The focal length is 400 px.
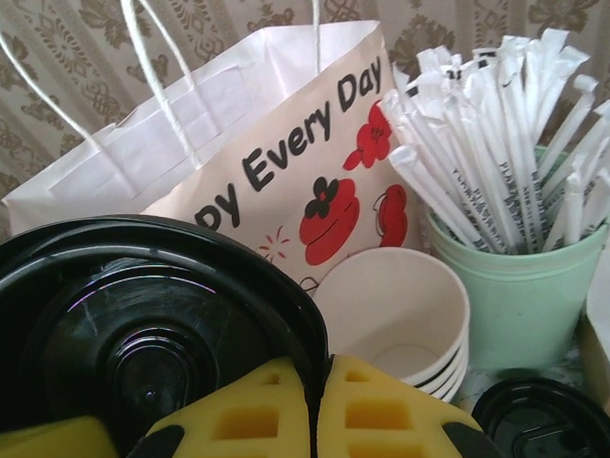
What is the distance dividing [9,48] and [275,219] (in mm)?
400

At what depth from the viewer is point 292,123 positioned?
0.19 meters

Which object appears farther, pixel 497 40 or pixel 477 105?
pixel 497 40

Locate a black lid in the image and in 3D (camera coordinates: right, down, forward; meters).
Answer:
(133,330), at (-0.040, 0.024, 0.093)

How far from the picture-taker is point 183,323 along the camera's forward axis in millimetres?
93

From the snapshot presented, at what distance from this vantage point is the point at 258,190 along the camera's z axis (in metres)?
0.19

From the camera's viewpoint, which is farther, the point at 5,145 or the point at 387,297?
the point at 5,145

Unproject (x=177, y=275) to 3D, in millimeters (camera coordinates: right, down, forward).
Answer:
(-28, 10, 88)

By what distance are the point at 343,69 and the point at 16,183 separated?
517 mm

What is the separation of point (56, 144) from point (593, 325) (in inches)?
22.52

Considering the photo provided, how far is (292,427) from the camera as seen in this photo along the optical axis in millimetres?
62

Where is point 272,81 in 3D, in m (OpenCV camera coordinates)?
(-0.025, -0.116, 0.309)

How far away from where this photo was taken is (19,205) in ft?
0.69

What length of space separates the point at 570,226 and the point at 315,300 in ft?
0.47

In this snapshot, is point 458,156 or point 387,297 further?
point 387,297

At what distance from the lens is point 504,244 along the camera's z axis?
238mm

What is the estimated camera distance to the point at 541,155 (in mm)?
263

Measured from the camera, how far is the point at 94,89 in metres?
0.44
